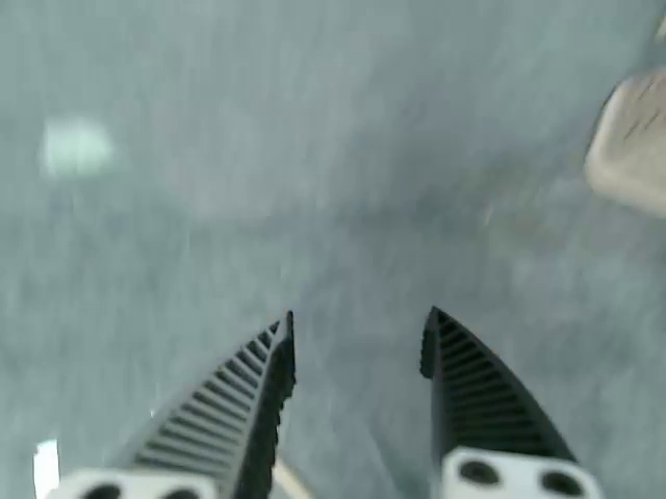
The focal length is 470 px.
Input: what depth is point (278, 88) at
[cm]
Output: 28.9
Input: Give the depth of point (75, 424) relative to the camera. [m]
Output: 0.270
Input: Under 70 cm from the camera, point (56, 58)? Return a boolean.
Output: True
